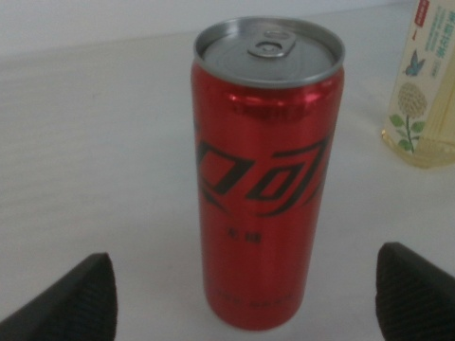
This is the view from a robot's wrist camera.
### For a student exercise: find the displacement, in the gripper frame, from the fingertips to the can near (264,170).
right 6 millimeters; up 12 millimeters; forward 48 millimeters

